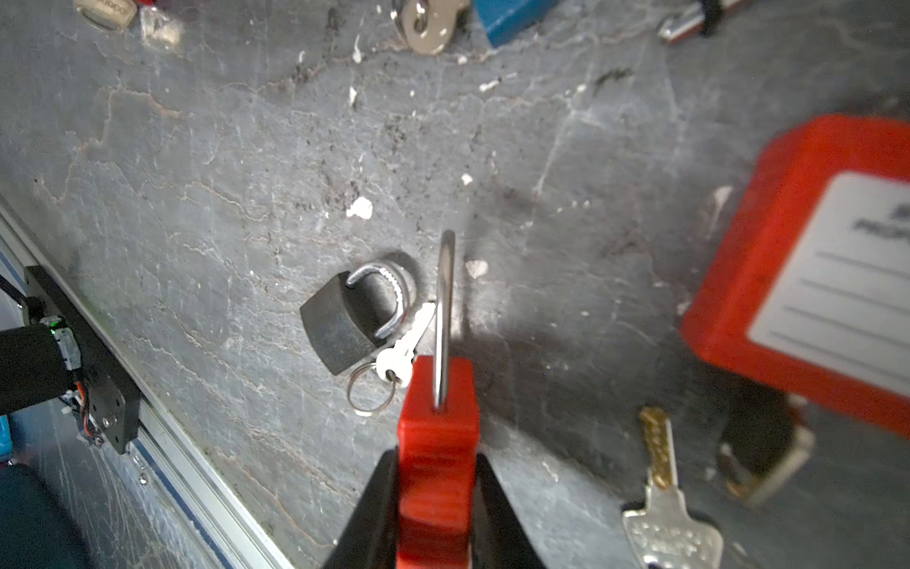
Would a small pan to the right move the loose brass-tipped key at (659,491) closer to the edge of the picture?
(A) yes
(B) no
B
After a horizontal mirror of the image, is the red padlock at (439,418) found to the right or left of the loose brass-tipped key at (659,491)?
(A) right
(B) left
A
